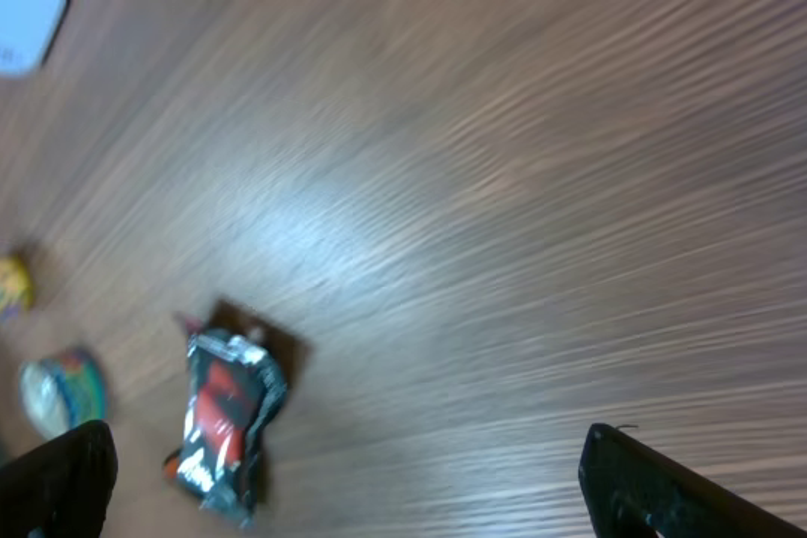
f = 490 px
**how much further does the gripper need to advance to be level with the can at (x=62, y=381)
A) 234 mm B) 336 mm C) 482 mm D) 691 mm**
A)

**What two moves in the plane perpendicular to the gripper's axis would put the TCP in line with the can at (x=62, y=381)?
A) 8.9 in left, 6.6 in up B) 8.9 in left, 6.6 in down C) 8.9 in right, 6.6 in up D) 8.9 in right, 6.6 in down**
B)

